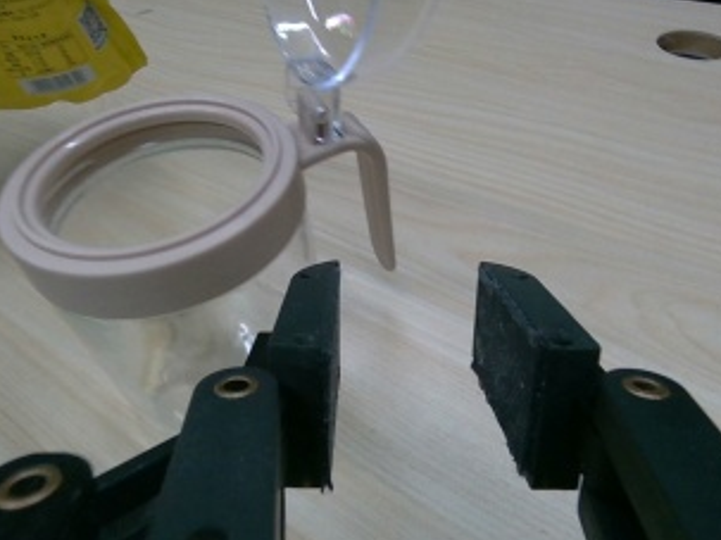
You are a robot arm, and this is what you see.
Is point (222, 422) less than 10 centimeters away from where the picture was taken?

yes

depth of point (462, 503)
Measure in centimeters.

17 centimeters

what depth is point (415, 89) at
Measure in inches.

14 inches

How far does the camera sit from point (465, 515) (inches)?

6 inches

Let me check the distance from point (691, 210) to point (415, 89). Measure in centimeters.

18 centimeters

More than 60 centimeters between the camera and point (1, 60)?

no

